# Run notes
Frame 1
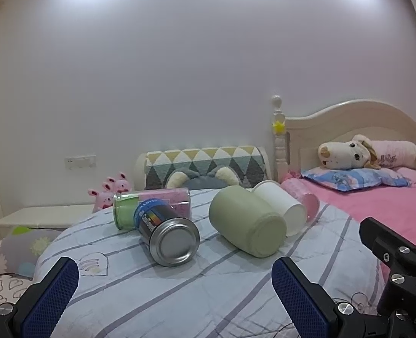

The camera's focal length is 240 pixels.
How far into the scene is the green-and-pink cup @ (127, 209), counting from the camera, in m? Approx. 0.37 m.
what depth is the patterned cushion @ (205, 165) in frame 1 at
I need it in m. Approx. 1.25 m.
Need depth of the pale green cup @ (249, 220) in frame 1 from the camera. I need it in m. Approx. 0.28 m.
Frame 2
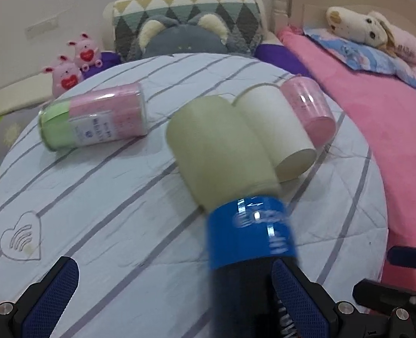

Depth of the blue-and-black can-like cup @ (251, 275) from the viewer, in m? Approx. 0.12 m.
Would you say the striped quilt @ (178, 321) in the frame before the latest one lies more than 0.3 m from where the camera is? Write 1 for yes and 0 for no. 0
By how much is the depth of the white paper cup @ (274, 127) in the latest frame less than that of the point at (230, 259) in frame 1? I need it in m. 0.07 m.
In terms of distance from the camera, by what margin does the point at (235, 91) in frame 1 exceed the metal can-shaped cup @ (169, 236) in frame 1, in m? Approx. 1.12 m.
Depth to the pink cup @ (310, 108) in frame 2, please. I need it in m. Approx. 0.24 m.
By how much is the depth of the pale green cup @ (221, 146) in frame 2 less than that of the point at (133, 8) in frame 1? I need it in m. 1.08 m.
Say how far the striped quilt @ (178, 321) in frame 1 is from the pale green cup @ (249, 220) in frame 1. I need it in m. Approx. 0.15 m.
